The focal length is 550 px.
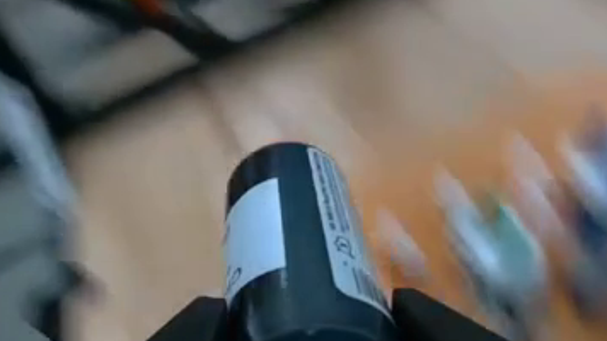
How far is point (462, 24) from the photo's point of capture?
0.616 meters

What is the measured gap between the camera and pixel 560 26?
555 mm

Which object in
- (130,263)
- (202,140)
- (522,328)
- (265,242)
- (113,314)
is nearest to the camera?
(265,242)

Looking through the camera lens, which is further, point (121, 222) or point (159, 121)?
point (159, 121)

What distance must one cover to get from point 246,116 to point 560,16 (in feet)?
1.078

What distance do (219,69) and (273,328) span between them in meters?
0.644

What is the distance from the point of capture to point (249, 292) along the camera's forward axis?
0.092 metres

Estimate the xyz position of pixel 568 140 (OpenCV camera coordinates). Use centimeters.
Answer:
(19.8, -2.1, 43.3)

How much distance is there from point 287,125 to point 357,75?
9.6 cm

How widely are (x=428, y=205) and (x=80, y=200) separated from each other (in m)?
0.376

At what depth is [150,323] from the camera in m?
0.416

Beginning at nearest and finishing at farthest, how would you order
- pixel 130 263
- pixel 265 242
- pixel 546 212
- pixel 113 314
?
1. pixel 265 242
2. pixel 546 212
3. pixel 113 314
4. pixel 130 263

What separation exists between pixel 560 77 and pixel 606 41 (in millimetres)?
60

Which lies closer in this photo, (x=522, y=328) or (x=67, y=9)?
(x=522, y=328)

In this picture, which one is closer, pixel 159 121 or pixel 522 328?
pixel 522 328

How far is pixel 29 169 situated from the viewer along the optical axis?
559 millimetres

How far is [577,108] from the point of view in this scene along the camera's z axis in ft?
1.507

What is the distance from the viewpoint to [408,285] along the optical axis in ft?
1.225

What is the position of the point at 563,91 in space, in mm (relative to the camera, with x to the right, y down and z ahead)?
(215, -65, 482)

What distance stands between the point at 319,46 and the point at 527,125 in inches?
11.53

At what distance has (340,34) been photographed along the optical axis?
682 millimetres

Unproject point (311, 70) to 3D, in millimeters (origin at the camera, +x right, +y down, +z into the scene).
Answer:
(7, -113, 643)

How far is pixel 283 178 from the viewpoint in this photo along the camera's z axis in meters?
0.121
